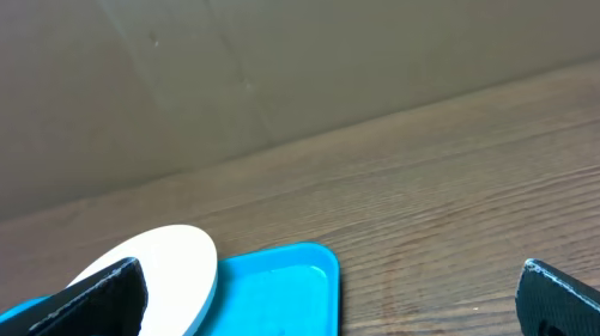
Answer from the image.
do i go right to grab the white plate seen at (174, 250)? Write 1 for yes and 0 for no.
0
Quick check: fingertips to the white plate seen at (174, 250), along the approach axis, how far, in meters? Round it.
That'd be 0.26 m.
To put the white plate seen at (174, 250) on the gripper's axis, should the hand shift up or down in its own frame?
It's down.
